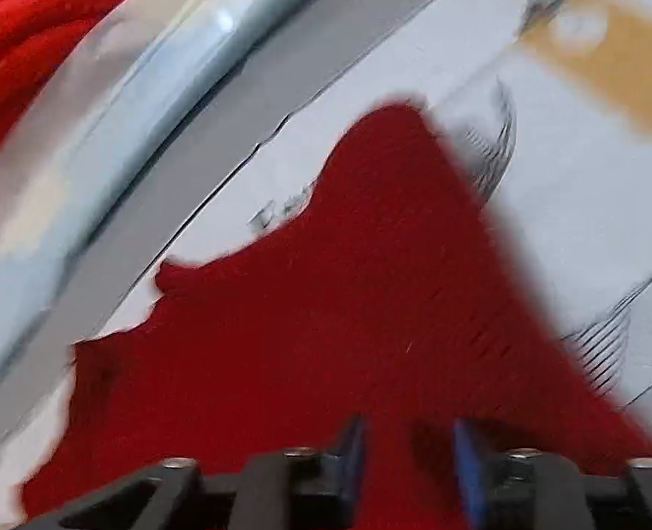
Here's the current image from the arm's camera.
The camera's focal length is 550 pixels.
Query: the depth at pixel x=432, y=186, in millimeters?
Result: 241 mm
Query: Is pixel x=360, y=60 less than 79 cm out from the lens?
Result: Yes
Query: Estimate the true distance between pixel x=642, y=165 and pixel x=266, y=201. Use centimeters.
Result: 21.9 cm
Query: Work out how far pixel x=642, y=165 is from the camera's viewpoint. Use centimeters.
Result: 20.4 cm
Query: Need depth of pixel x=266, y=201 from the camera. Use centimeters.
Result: 34.4 cm
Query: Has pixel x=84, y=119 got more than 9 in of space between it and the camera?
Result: Yes
